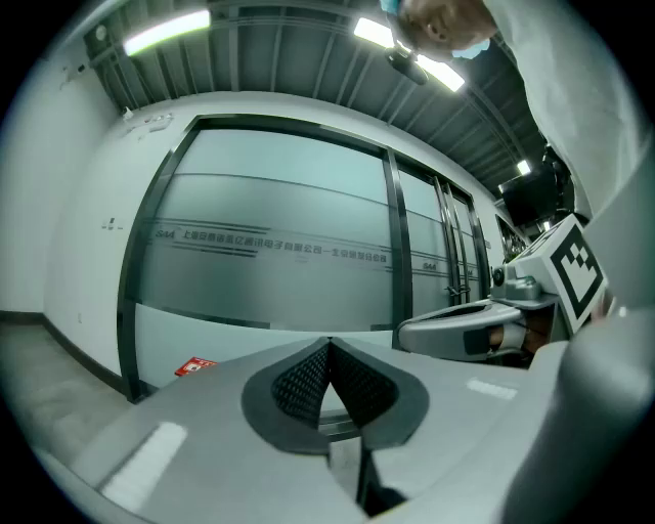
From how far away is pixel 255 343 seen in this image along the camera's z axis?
79.7 cm

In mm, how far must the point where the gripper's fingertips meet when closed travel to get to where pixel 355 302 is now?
908

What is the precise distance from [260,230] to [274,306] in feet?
1.57

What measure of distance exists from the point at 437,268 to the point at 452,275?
225mm

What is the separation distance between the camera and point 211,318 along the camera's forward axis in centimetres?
77.0

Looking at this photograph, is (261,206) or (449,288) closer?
(261,206)

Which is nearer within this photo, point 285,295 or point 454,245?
point 285,295

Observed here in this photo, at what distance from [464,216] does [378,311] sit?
61.50 inches

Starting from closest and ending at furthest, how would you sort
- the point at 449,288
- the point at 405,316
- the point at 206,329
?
the point at 206,329
the point at 405,316
the point at 449,288

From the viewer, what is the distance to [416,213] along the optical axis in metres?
1.22

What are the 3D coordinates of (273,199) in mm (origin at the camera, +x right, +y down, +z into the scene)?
(-354, -428, 981)

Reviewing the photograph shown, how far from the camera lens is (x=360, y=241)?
105.8 cm

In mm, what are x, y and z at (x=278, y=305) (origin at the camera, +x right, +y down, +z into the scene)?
(-277, 260, 873)

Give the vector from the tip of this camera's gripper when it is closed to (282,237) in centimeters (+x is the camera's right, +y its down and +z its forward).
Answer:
(-27.8, -20.3, 83.9)

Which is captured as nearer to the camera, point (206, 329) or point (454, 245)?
point (206, 329)

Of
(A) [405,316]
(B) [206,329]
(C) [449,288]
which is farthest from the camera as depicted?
(C) [449,288]

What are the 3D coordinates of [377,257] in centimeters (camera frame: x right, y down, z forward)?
(36.5, -3.0, 106.3)

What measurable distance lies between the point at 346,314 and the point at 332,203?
773 mm

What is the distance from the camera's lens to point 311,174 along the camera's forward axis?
1.07 meters

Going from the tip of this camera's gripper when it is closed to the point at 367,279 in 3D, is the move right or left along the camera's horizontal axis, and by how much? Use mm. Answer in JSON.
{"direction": "right", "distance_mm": 278}

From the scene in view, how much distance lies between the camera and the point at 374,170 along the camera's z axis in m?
1.21

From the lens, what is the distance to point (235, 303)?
2.695 feet

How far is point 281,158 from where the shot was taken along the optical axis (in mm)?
1048

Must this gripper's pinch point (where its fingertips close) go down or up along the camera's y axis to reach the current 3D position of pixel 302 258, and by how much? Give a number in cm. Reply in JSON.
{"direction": "up", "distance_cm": 7.3}

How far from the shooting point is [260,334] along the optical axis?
815mm

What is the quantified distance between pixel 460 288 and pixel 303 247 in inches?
57.37

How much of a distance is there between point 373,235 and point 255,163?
1.05m
